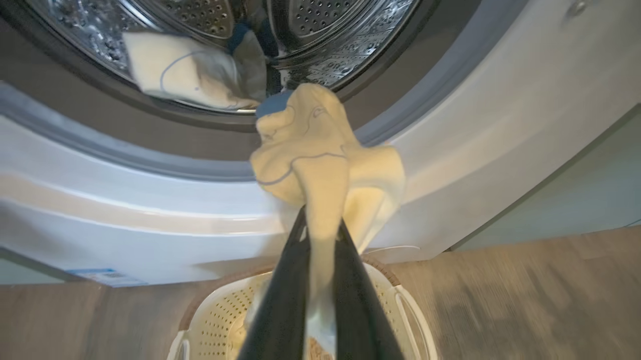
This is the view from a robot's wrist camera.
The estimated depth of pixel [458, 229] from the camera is 13.4 in.
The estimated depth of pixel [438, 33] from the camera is 6.5 in.
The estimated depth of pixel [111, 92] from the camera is 7.7 in.
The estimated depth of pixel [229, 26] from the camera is 17.1 in.
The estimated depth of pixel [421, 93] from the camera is 6.5 in.
